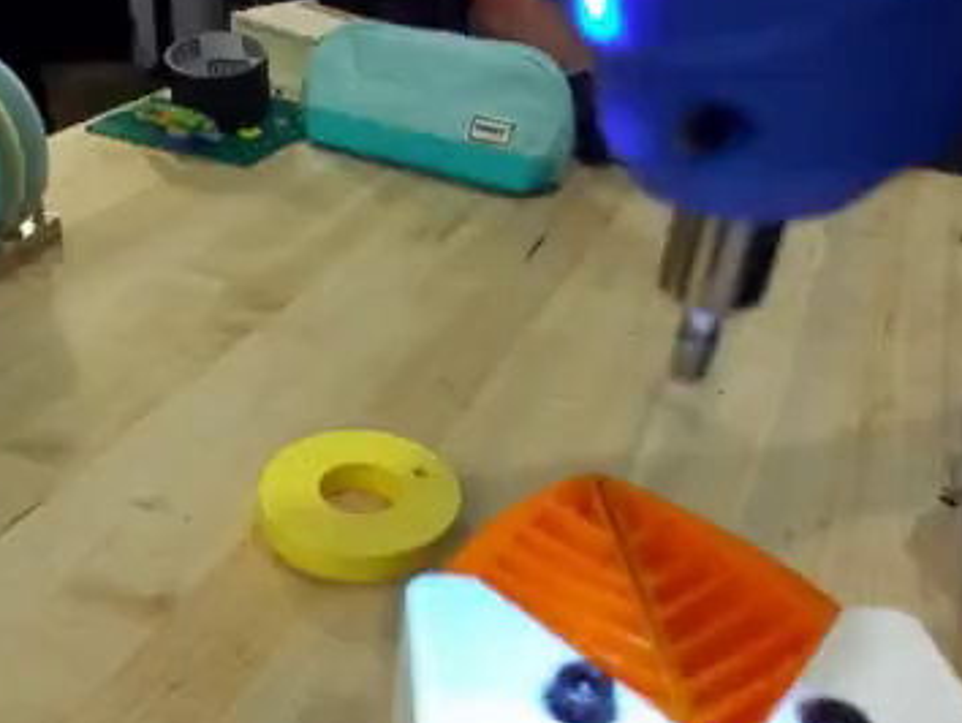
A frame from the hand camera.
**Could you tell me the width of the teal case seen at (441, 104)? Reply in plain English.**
The true width of the teal case seen at (441, 104) is 10.3cm.

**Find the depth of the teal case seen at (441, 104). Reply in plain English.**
Seen from the camera, the teal case seen at (441, 104) lies at a depth of 76.1cm.

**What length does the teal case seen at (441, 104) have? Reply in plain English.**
Lengthwise, the teal case seen at (441, 104) comes in at around 22.2cm.

